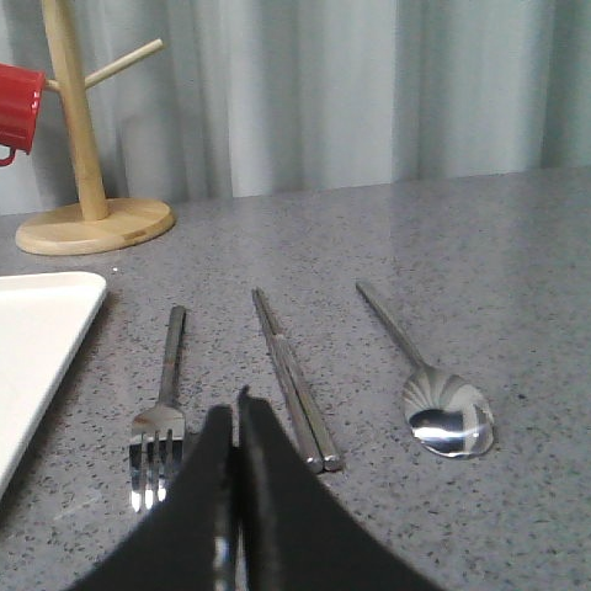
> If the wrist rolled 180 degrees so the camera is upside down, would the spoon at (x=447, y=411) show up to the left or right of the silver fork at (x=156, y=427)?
left
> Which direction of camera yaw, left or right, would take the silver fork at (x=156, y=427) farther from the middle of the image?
right
